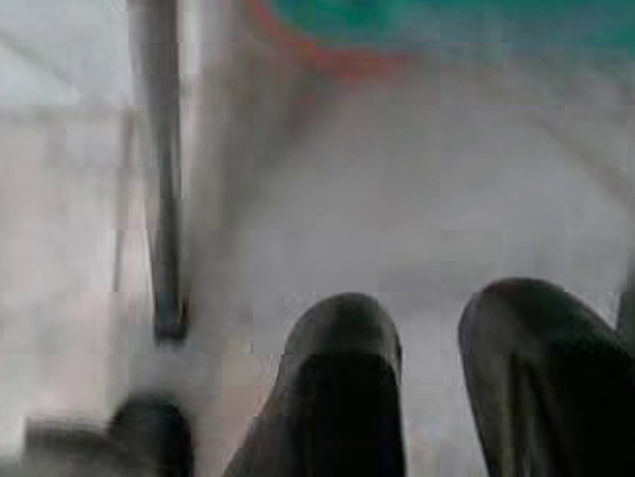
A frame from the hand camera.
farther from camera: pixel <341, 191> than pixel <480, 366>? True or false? True
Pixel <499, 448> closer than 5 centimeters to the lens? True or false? False
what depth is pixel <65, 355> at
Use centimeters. 61.0 centimeters
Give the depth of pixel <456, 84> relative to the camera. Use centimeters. 64.1 centimeters
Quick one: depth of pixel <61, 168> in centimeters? 61.2 centimeters
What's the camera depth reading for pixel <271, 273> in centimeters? 62.4 centimeters
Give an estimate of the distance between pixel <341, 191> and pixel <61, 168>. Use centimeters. 21.7 centimeters
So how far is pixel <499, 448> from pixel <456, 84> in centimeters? 58.6 centimeters
